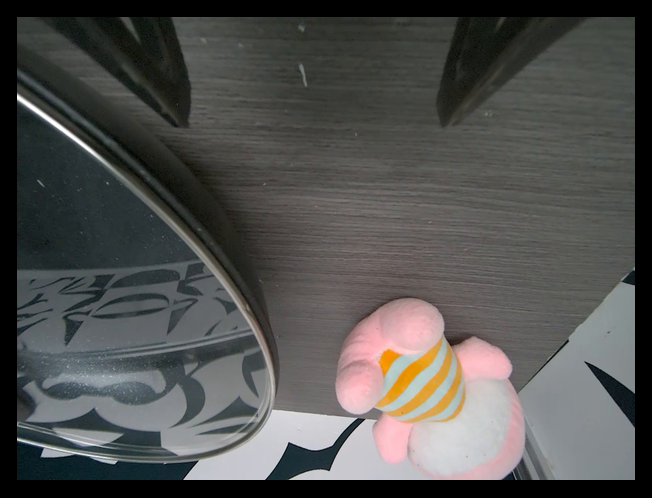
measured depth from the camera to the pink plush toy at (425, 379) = 0.188 m
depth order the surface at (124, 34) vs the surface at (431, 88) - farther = the surface at (431, 88)
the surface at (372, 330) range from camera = 0.198 m
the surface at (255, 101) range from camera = 0.145 m
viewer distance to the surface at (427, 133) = 0.150 m
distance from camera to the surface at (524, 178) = 0.162 m
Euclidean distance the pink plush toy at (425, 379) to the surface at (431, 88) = 0.176 m
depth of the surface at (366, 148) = 0.156 m
